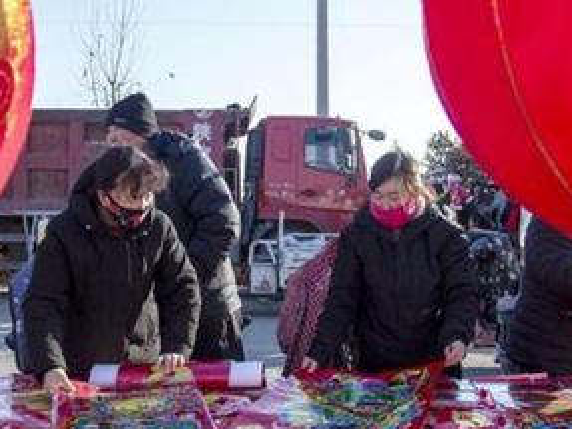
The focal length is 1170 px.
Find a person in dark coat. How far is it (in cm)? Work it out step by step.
Location: (192, 220)
Edges: (144, 94), (244, 358)
Apparent size = √((244 − 144)² + (358 − 94)²) = 282 px
True size ≈ 100.5 cm
Distance from the camera = focal length × true size ÷ apparent size = 1170 × 100.5 ÷ 282 = 417.0 cm
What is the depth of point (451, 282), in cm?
354.9
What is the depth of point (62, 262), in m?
3.37
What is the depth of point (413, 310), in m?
3.54
